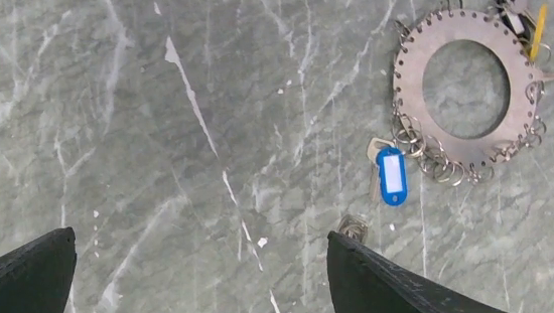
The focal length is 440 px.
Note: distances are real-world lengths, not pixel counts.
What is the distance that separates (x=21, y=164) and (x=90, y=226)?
67mm

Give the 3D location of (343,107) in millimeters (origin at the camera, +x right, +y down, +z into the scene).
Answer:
(54, -40, 375)

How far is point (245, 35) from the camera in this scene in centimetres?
35.9

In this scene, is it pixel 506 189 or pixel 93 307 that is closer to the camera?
pixel 93 307

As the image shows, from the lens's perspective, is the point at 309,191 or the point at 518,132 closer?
the point at 309,191

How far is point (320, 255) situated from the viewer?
13.79 inches

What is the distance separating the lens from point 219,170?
1.103ft

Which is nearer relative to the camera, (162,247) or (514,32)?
(162,247)

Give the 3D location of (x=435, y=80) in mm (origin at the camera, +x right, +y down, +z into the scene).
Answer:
(136, -66, 405)

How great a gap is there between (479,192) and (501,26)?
0.148 metres

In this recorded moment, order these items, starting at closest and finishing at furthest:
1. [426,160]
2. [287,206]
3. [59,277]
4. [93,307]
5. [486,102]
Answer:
1. [59,277]
2. [93,307]
3. [287,206]
4. [426,160]
5. [486,102]

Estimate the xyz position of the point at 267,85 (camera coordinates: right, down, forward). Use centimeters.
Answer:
(-0.9, -5.7, 35.8)

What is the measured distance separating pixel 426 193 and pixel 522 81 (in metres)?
0.137

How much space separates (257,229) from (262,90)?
0.112 m

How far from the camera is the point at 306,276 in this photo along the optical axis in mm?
344

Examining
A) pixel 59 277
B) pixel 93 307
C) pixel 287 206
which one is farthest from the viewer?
pixel 287 206

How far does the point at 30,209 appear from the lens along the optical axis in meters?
0.291

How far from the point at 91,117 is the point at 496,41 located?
1.152 ft

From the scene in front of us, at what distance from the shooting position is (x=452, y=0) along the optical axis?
422 millimetres

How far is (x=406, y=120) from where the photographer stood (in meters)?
0.389

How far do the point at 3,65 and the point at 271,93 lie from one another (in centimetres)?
20.4

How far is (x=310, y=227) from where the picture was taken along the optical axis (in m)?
0.351

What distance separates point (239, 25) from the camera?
1.176ft
